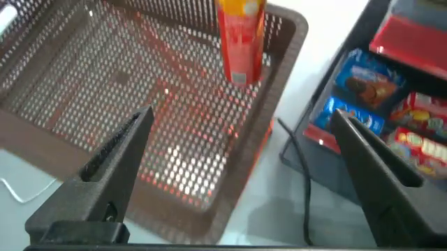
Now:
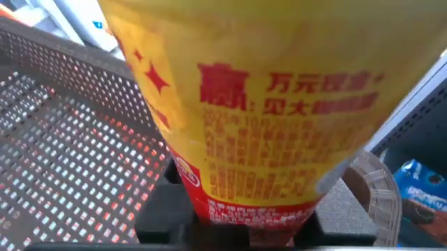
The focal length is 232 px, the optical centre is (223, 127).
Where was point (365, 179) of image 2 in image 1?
[295, 23]
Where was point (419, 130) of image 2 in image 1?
[366, 20]
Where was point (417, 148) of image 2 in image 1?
[364, 36]
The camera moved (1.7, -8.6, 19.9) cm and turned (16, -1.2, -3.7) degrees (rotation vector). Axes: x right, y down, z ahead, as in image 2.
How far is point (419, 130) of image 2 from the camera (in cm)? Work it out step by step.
Match in image 1: (366, 20)
Lens distortion: small
With the camera's turn undone = (366, 20) rotated by (-16, 1.2, 3.7) degrees = (366, 99)
Parallax in x = 366 - 419 = -53 px
Pixels from centre = 366 - 223 = 143 px
Depth = (focal length × move right - pixels from centre × move ahead) / parallax = (232 × 1.7 - 143 × 19.9) / (-53) = (394.4 - 2845.7) / (-53) = -2451.3 / (-53) = 46.3 cm
